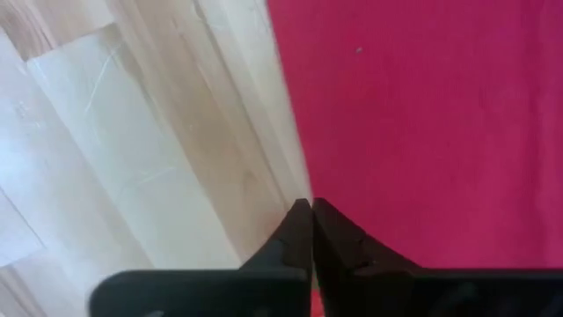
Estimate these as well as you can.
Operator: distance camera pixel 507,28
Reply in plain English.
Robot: Pixel 507,28 lies at roughly 12.5 cm from the camera.
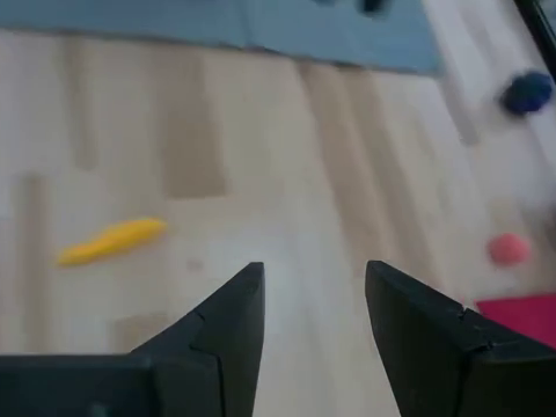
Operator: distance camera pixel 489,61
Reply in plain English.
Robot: Pixel 489,61 lies at roughly 47.0 cm from the camera.
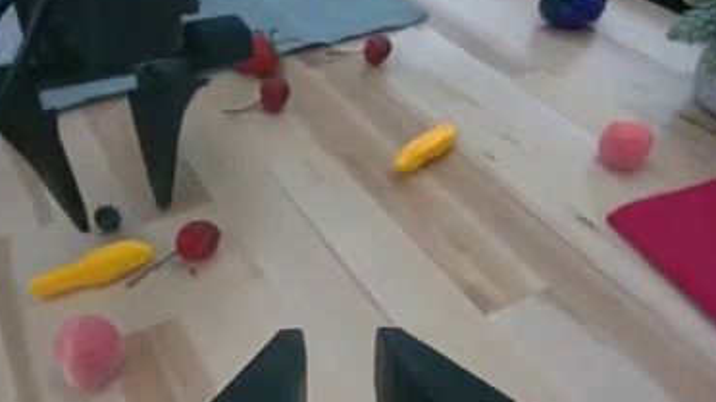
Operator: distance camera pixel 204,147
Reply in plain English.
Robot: Pixel 204,147 lies at roughly 41.3 cm from the camera.
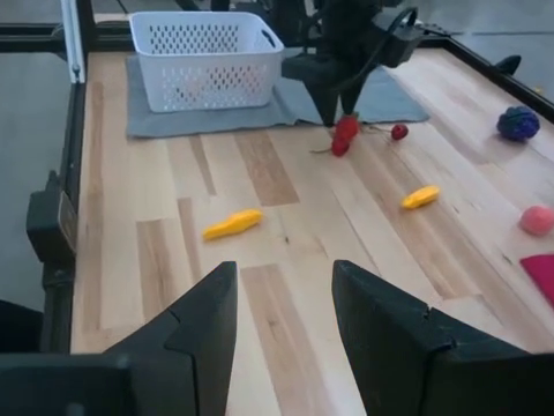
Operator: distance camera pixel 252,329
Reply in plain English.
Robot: Pixel 252,329 lies at roughly 30.2 cm from the camera.
